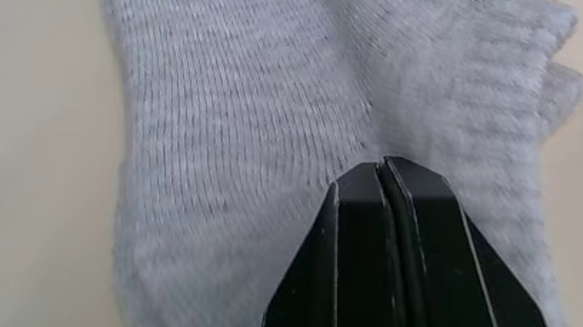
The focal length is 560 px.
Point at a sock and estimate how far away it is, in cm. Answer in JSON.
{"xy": [342, 49], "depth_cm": 12.2}
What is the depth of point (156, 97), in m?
0.12
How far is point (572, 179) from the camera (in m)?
0.09
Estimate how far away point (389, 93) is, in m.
0.11
